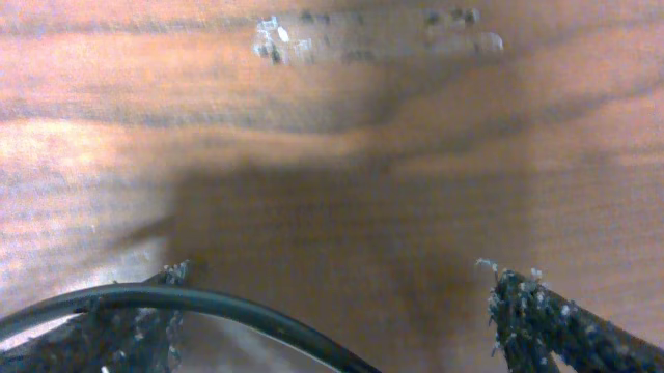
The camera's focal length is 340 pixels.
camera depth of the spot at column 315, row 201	4.2 inches.
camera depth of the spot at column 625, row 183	4.5 inches.
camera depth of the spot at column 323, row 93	4.3 inches.
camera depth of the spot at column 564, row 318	2.7 inches.
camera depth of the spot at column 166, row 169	4.1 inches.
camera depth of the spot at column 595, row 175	4.5 inches.
